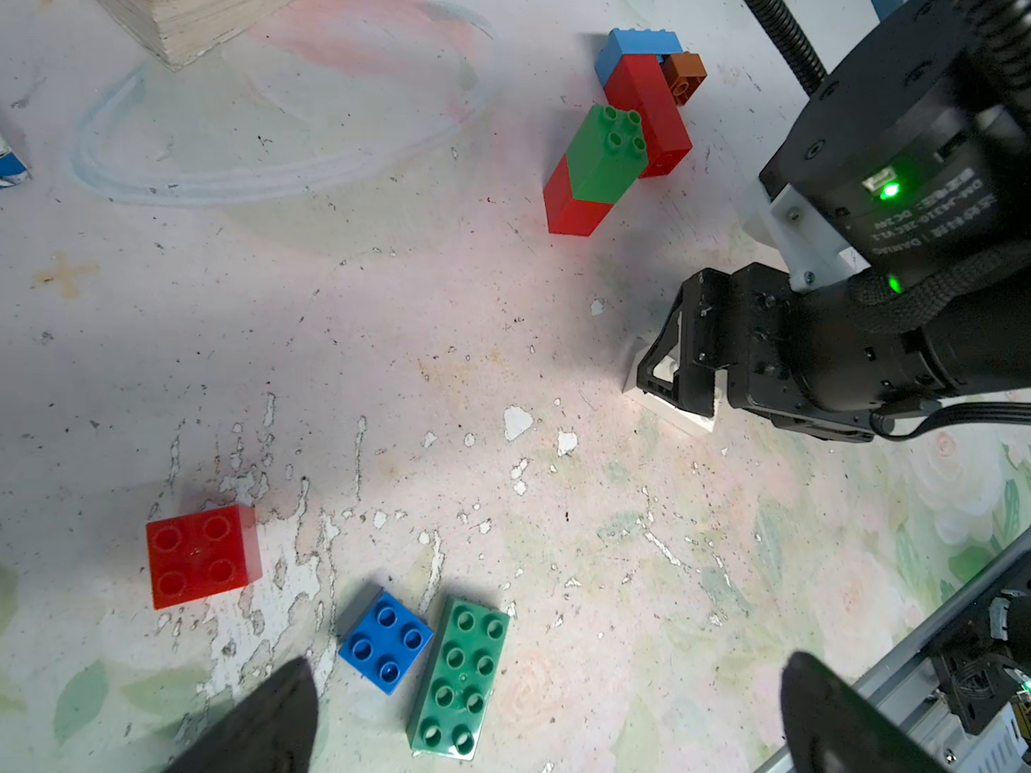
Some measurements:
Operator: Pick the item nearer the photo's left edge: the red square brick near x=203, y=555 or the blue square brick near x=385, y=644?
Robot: The red square brick
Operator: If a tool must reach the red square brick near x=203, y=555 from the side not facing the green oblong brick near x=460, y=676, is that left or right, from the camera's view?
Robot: Left
